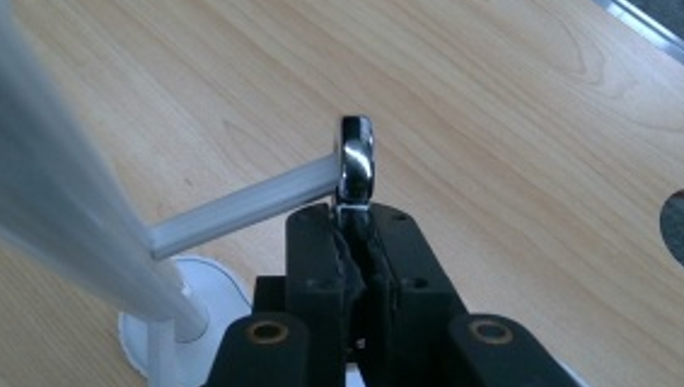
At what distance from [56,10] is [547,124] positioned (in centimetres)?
27.8

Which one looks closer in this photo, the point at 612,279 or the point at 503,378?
the point at 503,378

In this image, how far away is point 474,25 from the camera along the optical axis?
315 mm

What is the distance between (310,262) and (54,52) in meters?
0.256

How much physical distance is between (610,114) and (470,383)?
28.4 cm

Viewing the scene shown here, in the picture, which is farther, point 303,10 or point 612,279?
point 303,10

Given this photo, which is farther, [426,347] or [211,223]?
[211,223]

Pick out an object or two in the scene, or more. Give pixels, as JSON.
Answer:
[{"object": "shiny metal ring", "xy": [354, 165]}, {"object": "peg", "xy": [242, 209]}]

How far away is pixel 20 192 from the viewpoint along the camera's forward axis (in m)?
0.061

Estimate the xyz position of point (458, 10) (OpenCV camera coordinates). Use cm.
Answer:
(6.7, -10.6, 31.7)

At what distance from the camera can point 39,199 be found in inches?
2.56

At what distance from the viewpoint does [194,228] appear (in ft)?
0.350

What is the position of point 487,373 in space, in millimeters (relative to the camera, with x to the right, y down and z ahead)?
(17, 22, 63)

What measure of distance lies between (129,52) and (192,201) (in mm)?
94

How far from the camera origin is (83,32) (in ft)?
0.923

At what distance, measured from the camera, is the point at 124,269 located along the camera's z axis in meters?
0.100

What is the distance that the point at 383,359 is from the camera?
0.081 meters

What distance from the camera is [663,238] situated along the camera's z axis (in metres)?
0.287
